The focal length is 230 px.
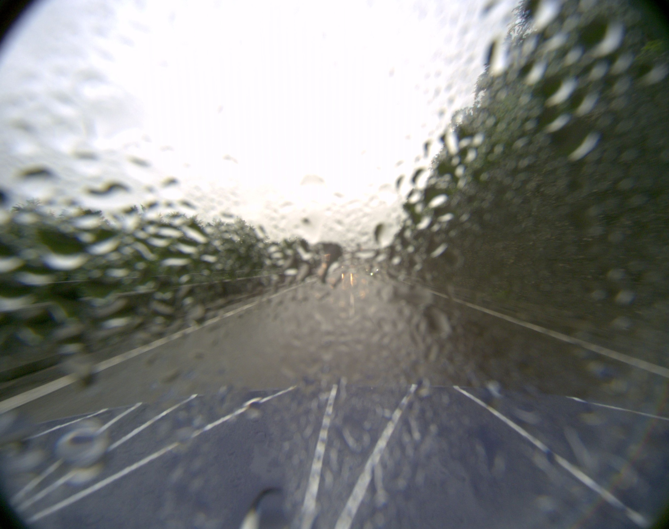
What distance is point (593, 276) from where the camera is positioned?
5.61 m

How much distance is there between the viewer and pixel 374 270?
34407 mm

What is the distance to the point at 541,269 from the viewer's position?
7.09 meters

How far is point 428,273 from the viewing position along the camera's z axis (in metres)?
17.7

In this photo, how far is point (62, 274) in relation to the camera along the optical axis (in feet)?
26.6

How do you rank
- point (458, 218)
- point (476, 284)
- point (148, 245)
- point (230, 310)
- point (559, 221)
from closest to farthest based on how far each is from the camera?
point (559, 221)
point (230, 310)
point (476, 284)
point (458, 218)
point (148, 245)

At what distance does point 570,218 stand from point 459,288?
598 centimetres

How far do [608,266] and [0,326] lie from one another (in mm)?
11580

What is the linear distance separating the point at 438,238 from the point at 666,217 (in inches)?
521

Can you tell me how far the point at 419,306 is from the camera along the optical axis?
883cm

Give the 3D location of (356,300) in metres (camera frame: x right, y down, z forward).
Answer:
(0.91, 1.50, 10.53)

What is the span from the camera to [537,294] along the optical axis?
23.3 feet

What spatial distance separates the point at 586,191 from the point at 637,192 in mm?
1331

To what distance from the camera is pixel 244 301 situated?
10448 mm

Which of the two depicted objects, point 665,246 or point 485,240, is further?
point 485,240

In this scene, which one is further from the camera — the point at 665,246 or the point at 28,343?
the point at 665,246

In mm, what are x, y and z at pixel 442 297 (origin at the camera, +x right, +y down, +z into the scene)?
(4897, 1374, 10768)

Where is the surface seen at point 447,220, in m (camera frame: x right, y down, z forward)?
(7.85, -3.27, 16.55)

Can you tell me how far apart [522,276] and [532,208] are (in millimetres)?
2483

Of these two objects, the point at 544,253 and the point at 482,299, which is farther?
the point at 482,299

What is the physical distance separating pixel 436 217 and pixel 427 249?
3.01m

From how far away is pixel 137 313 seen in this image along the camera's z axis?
6.00 metres

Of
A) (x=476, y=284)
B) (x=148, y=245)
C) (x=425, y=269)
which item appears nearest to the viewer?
(x=476, y=284)
